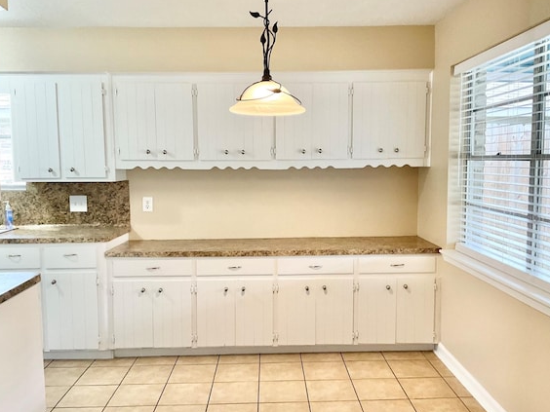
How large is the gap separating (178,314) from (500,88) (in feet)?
8.51

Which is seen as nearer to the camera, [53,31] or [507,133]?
[507,133]

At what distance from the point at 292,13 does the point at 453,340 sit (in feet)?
8.45

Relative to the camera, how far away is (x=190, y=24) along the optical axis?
3.27m

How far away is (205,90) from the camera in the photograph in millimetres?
3262

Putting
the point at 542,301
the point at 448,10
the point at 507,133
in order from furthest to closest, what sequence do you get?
the point at 448,10 > the point at 507,133 > the point at 542,301

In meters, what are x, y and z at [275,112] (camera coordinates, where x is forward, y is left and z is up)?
(2.26, 0.00, 0.49)

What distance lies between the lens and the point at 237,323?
315 cm

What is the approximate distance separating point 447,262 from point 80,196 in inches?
115

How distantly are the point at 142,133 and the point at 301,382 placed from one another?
7.05 feet

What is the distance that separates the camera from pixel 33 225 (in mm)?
3562

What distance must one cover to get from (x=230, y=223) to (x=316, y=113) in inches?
45.5

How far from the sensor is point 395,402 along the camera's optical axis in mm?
2560

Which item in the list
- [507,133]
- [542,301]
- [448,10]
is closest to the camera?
[542,301]

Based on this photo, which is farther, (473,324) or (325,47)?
(325,47)

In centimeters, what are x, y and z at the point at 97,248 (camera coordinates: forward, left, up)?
(311, 129, -31)

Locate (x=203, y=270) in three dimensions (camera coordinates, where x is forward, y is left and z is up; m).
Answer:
(3.14, 0.53, -0.47)

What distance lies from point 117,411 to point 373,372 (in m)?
1.68

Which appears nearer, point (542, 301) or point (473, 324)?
point (542, 301)

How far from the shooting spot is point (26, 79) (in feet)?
10.6

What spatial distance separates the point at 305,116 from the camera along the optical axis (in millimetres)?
3272

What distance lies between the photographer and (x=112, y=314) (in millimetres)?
3149

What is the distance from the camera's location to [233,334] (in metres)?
3.15
